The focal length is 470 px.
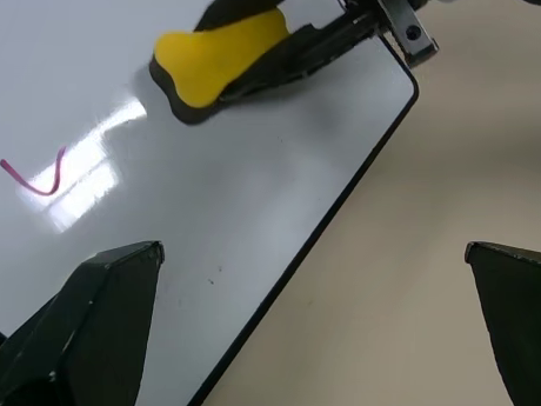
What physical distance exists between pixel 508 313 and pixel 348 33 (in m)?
0.143

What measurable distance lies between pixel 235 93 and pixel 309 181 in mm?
54

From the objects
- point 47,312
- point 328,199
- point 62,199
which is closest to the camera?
point 47,312

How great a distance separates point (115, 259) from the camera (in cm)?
8.3

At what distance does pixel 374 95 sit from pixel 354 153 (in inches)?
1.68

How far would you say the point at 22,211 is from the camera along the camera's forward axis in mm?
148

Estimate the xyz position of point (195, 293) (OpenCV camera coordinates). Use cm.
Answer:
(-2.8, 3.4, 17.4)

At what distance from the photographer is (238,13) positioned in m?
0.203

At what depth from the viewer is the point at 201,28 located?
0.202 m

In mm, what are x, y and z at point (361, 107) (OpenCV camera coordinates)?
(49, -51, 251)

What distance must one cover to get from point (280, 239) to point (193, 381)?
6.9 centimetres

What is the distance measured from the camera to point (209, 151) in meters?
0.200

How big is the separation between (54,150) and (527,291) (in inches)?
5.86

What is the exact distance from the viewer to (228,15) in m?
0.202

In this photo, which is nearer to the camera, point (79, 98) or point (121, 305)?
point (121, 305)

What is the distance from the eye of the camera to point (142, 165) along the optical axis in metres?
0.180

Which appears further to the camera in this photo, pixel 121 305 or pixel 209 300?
pixel 209 300

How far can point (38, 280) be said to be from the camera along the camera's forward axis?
143 millimetres

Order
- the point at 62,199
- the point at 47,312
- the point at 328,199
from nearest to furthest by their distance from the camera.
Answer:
1. the point at 47,312
2. the point at 62,199
3. the point at 328,199

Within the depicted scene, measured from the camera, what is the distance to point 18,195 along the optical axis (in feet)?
0.489

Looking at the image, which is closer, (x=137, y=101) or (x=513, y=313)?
(x=513, y=313)

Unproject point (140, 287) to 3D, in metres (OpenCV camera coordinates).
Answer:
(-0.025, 0.017, 0.090)

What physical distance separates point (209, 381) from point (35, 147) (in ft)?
0.333
